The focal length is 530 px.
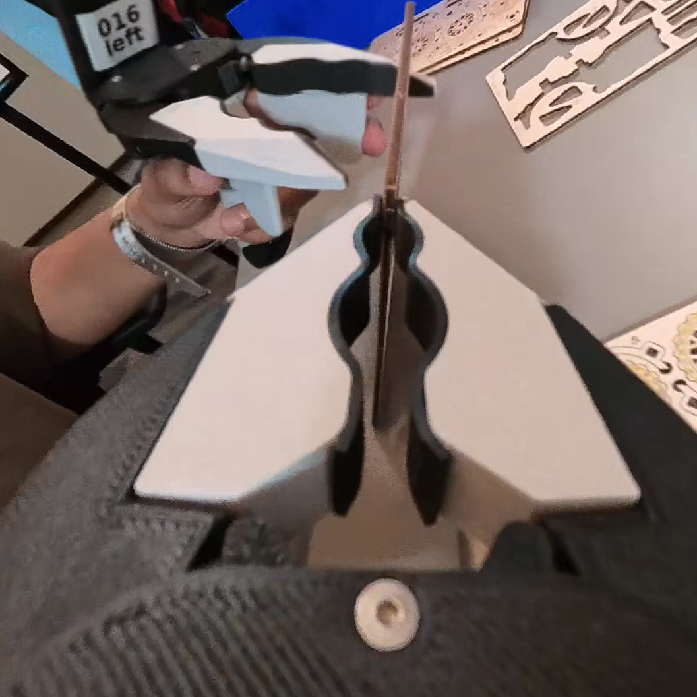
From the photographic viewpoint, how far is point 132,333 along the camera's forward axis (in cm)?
49.3

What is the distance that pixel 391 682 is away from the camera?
0.171ft

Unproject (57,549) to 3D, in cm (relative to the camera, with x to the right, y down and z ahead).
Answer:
(-3.1, 2.0, 6.7)

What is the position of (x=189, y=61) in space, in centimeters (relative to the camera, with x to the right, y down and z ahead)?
(-7.8, -14.4, 24.7)

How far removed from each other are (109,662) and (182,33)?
1.058 meters

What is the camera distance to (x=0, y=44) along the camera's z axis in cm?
334.5

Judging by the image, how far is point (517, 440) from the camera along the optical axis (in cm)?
7.3

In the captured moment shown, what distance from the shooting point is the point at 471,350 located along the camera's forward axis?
0.279ft

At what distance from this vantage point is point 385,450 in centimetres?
25.9

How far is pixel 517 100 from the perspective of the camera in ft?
0.960

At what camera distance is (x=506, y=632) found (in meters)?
0.054

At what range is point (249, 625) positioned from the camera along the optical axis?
2.21 inches

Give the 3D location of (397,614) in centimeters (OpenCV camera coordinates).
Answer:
(0.5, 2.5, 5.8)
